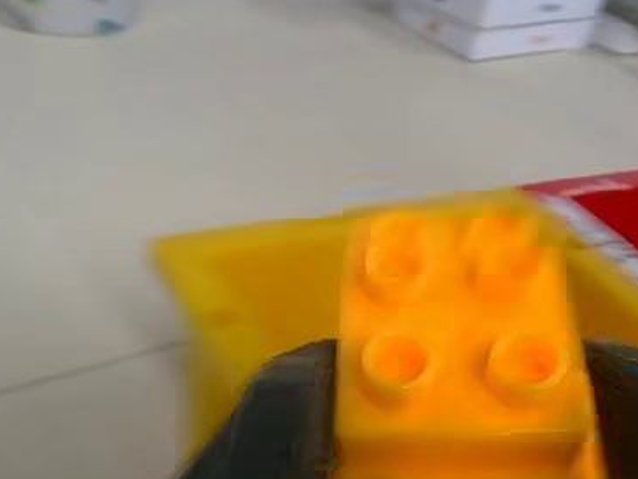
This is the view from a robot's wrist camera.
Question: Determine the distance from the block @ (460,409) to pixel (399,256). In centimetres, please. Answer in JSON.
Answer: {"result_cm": 2.8}

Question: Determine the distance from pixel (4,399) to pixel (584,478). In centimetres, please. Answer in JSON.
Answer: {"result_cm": 19.2}

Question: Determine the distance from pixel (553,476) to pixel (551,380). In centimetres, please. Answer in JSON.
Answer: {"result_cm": 1.3}

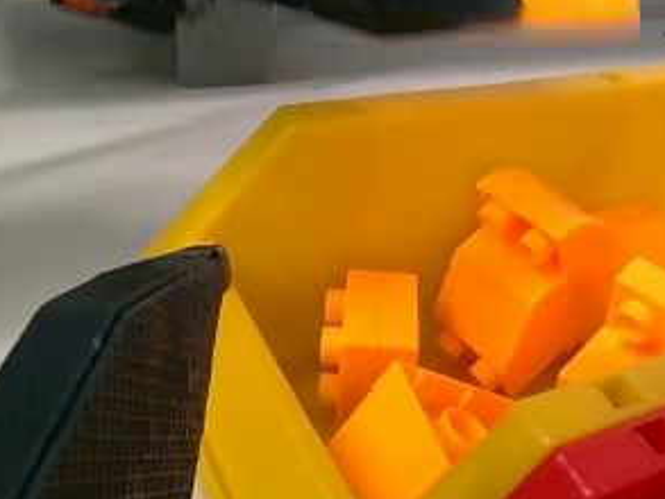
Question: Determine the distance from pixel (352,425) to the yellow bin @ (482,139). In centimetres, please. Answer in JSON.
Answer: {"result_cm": 8.9}

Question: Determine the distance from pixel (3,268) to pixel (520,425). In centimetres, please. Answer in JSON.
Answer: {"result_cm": 19.3}

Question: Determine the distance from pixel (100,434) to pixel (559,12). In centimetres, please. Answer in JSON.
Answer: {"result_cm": 17.4}

